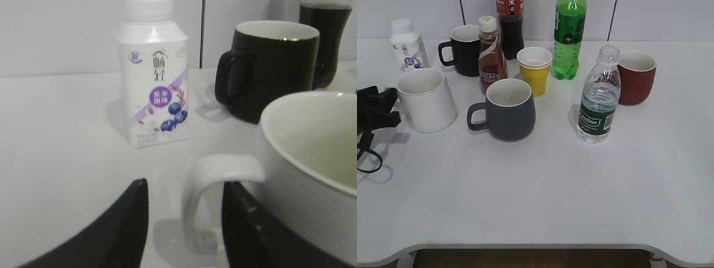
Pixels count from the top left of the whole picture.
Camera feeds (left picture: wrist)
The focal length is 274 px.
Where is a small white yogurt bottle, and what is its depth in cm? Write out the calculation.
Position in the image: (155, 84)
Edge pixels: (121, 75), (187, 68)
Apparent size = √((187 − 121)² + (75 − 68)²) = 66 px
True size ≈ 5.4 cm
Depth = focal length × true size / apparent size = 274 × 5.4 / 66 = 22.4 cm
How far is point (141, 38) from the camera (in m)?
0.202
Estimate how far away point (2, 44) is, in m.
0.365
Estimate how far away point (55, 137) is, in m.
0.257
